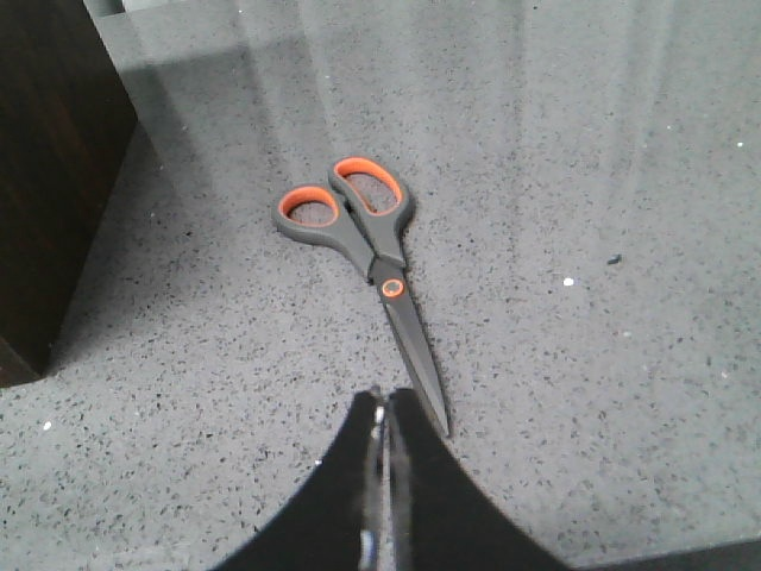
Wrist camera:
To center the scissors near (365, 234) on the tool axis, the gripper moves 0.3 inches left and 0.9 inches down.
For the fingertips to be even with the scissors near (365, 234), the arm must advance 8.5 inches.
